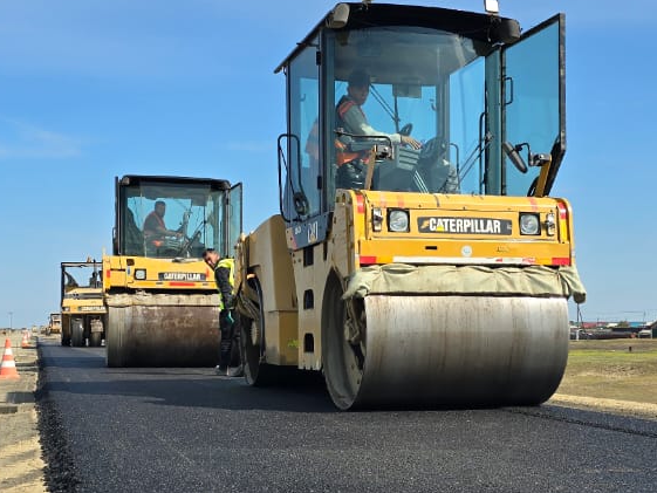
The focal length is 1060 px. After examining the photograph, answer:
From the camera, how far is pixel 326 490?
4.26 m

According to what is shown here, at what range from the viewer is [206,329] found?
14369 millimetres

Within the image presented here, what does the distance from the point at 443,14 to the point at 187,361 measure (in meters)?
8.23

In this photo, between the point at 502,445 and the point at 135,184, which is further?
the point at 135,184

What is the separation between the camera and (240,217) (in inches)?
655

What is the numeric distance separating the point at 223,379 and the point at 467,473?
6966 mm

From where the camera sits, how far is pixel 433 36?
25.7ft

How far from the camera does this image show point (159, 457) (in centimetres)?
530

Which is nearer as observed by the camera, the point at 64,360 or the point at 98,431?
the point at 98,431

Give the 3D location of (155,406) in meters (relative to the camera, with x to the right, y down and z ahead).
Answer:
(-1.32, 1.22, 7.98)

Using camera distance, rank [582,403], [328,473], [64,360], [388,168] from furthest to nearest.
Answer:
[64,360], [582,403], [388,168], [328,473]

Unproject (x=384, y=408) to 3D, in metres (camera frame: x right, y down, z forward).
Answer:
(0.37, 1.07, 6.96)

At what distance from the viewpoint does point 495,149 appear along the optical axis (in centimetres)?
775

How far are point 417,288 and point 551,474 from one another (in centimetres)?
231

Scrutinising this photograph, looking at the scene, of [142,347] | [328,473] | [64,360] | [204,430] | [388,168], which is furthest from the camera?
[64,360]

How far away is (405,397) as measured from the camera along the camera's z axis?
6836 millimetres

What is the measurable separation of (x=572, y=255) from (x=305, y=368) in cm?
227

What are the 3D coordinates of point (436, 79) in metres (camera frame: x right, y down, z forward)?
(0.79, -1.22, 7.82)

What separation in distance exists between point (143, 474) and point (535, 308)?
3068 millimetres

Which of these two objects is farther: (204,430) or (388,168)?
(388,168)

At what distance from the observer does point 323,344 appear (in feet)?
25.0

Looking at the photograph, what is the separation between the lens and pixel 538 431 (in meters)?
5.97

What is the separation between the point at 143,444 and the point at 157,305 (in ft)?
28.0
